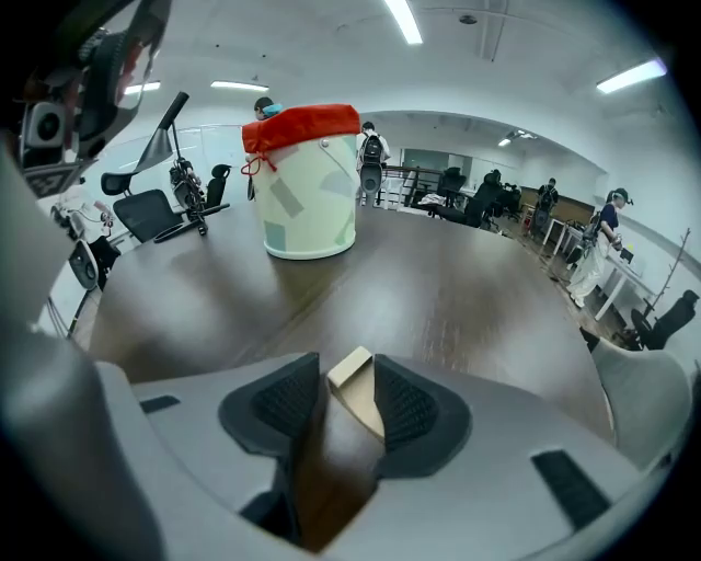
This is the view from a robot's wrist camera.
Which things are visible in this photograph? Gripper, beige block, pale container with red top, tables, chairs, people, ceiling lights.
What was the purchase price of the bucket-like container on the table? The photo cannot show this.
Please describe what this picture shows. A gripper with dark fingertips is at a small beige block over a brown table bearing a pale container with a red top, in a white-walled room with chairs and several people in the background.
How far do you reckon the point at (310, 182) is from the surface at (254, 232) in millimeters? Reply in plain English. Straight-line distance, the point at (310, 182) to the surface at (254, 232): 257 mm.
